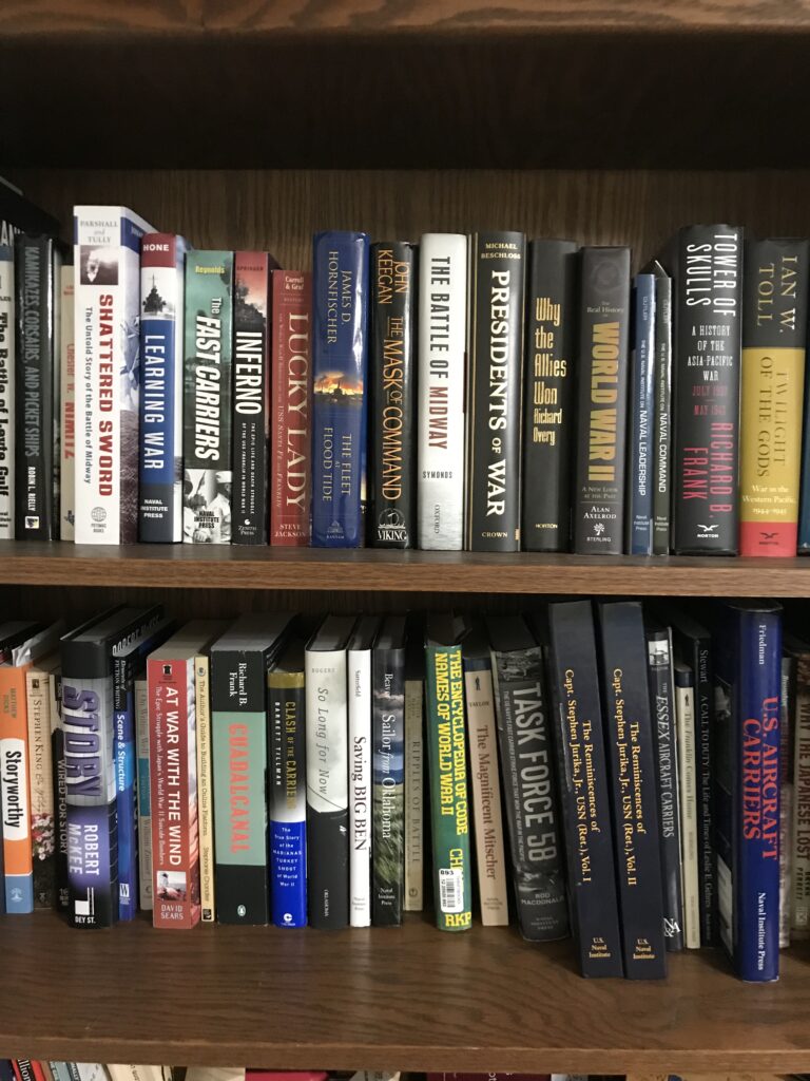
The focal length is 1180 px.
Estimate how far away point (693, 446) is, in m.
0.892
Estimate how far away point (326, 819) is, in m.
0.944
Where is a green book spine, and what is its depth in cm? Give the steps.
Pixel: (449, 789)
Edge pixels: (443, 647), (454, 929)
Size in the image = sqrt((454 - 443)^2 + (929 - 647)^2) = 282 px
True size ≈ 22.5 cm
Distance = focal length * true size / size in the image = 1180 * 22.5 / 282 = 94.1 cm
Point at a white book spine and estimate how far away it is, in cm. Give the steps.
Pixel: (105, 372)
Edge pixels: (105, 207), (105, 541)
Size in the image = 541 - 207 = 334 px
True size ≈ 25.7 cm
Distance = focal length * true size / size in the image = 1180 * 25.7 / 334 = 90.8 cm
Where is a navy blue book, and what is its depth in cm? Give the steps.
Pixel: (749, 783)
Edge pixels: (749, 602), (749, 979)
Size in the image = 979 - 602 = 377 px
True size ≈ 28.4 cm
Distance = focal length * true size / size in the image = 1180 * 28.4 / 377 = 88.9 cm
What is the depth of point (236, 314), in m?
0.930
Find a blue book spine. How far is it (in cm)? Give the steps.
Pixel: (339, 389)
Edge pixels: (335, 546), (341, 232)
Size in the image = sqrt((341 - 335)^2 + (546 - 232)^2) = 314 px
True size ≈ 24.0 cm
Distance = focal length * true size / size in the image = 1180 * 24.0 / 314 = 90.2 cm
